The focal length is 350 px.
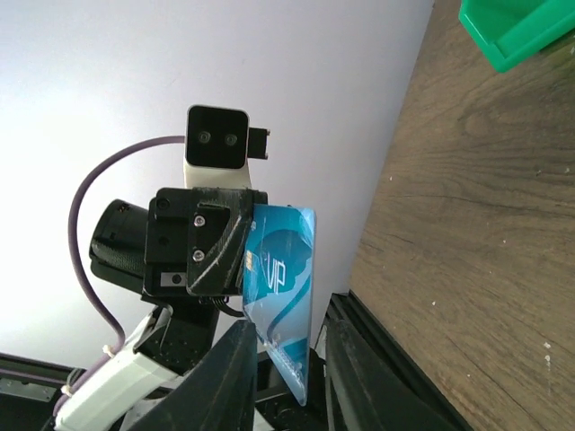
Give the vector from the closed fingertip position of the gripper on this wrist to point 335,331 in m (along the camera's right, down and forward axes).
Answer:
(0.011, -0.005, -0.007)

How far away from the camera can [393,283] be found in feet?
1.57

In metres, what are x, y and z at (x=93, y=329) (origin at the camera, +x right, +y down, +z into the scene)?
(-0.383, 0.229, 0.693)

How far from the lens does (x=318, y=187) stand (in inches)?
27.41

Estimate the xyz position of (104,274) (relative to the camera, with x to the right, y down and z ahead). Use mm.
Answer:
(-143, 47, 275)

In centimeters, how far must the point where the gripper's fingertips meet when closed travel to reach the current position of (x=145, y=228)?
21.9

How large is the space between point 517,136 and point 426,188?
5.81 inches

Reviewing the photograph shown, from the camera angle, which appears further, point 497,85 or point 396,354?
point 396,354

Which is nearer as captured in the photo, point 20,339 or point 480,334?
point 480,334

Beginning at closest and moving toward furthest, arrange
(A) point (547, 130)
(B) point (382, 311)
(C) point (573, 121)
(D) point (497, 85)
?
(C) point (573, 121), (A) point (547, 130), (D) point (497, 85), (B) point (382, 311)

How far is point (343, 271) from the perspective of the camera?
72.1 centimetres

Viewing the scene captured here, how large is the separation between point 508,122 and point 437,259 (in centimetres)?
15.7

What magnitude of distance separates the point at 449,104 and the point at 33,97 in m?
0.69

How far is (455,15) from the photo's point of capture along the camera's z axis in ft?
1.69

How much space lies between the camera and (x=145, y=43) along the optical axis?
63.1cm

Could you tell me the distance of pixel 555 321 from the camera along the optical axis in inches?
9.37

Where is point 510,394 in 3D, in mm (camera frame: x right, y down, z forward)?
(166, 132, 256)

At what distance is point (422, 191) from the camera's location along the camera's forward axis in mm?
469

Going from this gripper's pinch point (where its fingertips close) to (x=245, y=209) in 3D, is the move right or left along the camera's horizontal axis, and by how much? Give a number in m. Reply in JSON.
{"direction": "left", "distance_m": 0.019}

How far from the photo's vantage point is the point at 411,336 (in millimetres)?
403

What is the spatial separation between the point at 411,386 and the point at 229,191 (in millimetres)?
129

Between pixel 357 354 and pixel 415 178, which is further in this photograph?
pixel 415 178

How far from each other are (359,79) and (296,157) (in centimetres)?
19.6

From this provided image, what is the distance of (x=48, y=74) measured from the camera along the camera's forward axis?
2.030ft

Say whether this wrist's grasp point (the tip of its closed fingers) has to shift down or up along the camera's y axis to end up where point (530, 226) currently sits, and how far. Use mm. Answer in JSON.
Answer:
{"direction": "up", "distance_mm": 25}

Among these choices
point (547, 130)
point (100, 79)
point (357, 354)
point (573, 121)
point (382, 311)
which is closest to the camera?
point (357, 354)

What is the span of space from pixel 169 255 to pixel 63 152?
21.78 inches
